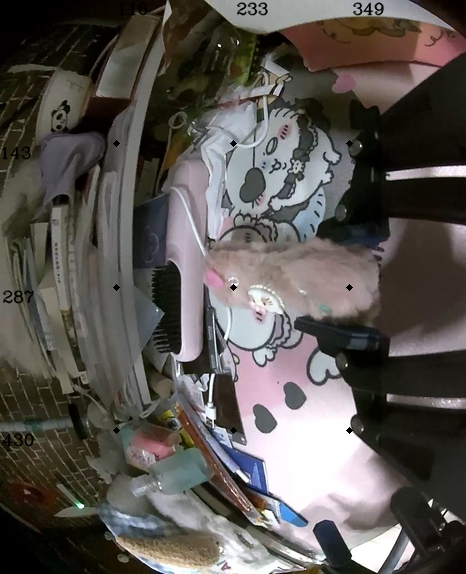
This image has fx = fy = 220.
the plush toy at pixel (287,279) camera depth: 0.099 m.
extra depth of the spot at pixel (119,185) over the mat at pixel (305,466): 0.032 m.
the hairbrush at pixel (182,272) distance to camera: 0.184 m.
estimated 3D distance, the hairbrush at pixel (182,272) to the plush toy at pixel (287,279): 0.112 m.
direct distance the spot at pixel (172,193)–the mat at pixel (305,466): 0.270 m.
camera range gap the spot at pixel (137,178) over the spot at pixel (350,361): 0.166 m.
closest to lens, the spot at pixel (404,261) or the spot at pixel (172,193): The spot at pixel (404,261).
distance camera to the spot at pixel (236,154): 0.171 m.
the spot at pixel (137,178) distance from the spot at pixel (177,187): 0.111 m.
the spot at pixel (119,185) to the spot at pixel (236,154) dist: 0.111 m.
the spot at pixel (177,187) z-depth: 0.180 m.
